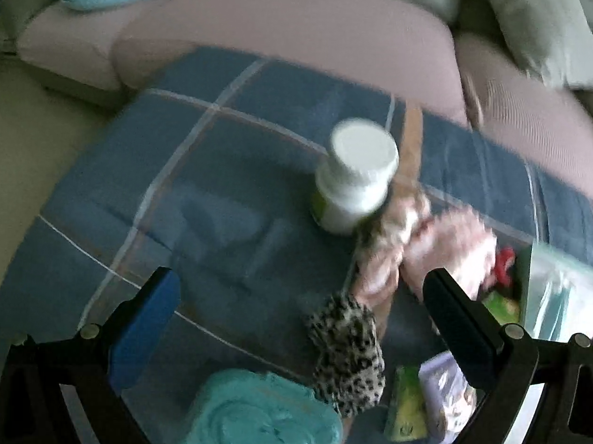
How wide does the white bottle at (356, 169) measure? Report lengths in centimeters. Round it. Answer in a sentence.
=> The breadth of the white bottle at (356, 169) is about 6 centimeters.
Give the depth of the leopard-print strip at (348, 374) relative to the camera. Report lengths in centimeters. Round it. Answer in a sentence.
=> The z-distance from the camera to the leopard-print strip at (348, 374) is 16 centimeters.
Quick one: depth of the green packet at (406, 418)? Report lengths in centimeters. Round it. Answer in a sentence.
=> From where the picture was taken, the green packet at (406, 418) is about 15 centimeters away.
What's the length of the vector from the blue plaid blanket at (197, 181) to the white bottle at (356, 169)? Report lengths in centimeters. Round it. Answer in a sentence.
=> The real-world distance between the blue plaid blanket at (197, 181) and the white bottle at (356, 169) is approximately 16 centimeters.
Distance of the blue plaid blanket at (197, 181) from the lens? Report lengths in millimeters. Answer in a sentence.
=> Looking through the camera, the blue plaid blanket at (197, 181) is about 265 millimeters away.
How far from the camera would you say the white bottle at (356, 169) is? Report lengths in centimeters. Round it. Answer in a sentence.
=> In camera coordinates, the white bottle at (356, 169) has a depth of 18 centimeters.
